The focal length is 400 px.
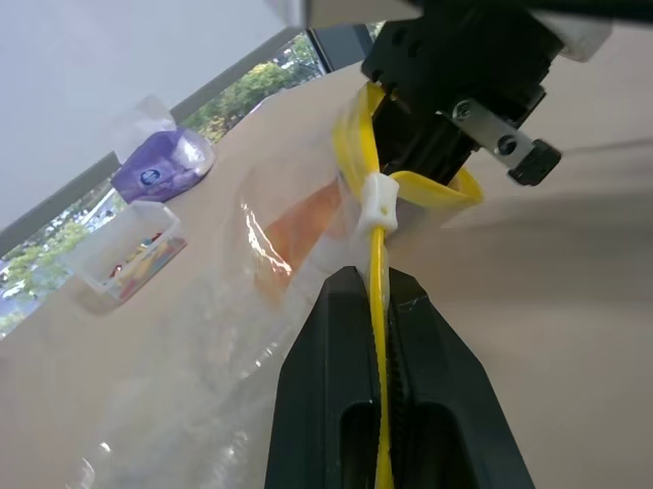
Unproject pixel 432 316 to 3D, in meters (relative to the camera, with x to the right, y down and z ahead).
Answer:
(0.018, 0.013, 0.071)

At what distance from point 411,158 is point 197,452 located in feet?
0.486

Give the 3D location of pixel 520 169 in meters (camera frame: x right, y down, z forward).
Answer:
(0.063, -0.025, 0.131)

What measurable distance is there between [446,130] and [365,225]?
0.208 ft

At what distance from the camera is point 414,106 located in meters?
0.132

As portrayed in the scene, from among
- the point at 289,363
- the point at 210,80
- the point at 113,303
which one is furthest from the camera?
the point at 210,80

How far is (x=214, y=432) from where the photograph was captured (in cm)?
17.3

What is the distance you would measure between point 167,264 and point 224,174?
21.4cm

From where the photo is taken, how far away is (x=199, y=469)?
0.162 m

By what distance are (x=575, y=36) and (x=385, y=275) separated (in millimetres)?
94

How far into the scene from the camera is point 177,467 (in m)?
0.168

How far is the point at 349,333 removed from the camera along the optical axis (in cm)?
6.8

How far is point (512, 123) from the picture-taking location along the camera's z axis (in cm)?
12.5

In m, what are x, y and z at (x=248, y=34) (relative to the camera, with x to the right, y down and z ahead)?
(-0.166, -0.441, 0.830)

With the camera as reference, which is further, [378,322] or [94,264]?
[94,264]

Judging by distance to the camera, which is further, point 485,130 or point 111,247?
point 111,247

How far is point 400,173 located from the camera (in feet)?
0.377

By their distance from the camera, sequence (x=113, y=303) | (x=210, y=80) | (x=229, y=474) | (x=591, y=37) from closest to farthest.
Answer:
1. (x=591, y=37)
2. (x=229, y=474)
3. (x=113, y=303)
4. (x=210, y=80)

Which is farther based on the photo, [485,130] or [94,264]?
[94,264]

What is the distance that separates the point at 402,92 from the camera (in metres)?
0.133

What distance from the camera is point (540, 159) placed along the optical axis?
128 mm

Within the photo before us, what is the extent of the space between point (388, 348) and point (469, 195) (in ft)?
0.333

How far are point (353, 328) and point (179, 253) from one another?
0.337 metres
